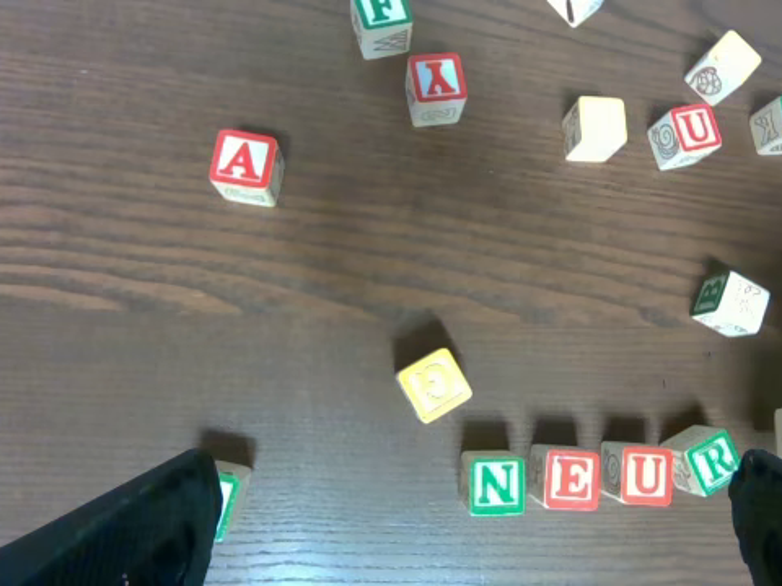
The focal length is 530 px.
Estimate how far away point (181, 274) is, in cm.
29.2
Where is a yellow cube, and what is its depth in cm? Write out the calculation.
Location: (595, 119)
Opposite edges: (594, 96), (594, 161)
Apparent size = 161 − 96 = 65 px
Physical size ≈ 4.0 cm
Depth = focal length × physical size / apparent size = 530 × 4.0 / 65 = 32.6 cm
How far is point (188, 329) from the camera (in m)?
0.29
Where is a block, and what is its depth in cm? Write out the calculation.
Location: (432, 381)
Opposite edges: (420, 359), (449, 410)
Apparent size = √((449 − 420)² + (410 − 359)²) = 59 px
Physical size ≈ 3.1 cm
Depth = focal length × physical size / apparent size = 530 × 3.1 / 59 = 27.8 cm
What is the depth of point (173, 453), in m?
0.28
